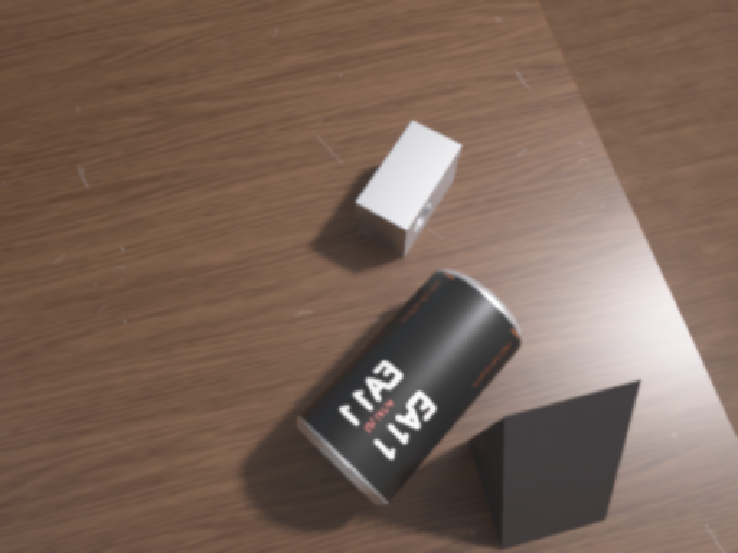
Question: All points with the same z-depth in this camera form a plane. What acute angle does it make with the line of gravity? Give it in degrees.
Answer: 70

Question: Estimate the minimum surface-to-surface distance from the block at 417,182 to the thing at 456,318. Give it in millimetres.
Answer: 29

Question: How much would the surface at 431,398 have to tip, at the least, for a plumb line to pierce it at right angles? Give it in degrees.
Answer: 28

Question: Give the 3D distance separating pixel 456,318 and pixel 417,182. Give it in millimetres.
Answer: 98

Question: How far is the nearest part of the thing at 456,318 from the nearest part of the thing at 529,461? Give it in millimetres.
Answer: 12

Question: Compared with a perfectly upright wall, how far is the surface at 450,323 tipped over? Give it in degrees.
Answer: 85

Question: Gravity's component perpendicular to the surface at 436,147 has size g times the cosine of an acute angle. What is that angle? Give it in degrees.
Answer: 0

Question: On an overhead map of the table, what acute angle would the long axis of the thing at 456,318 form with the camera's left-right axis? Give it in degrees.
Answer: 47

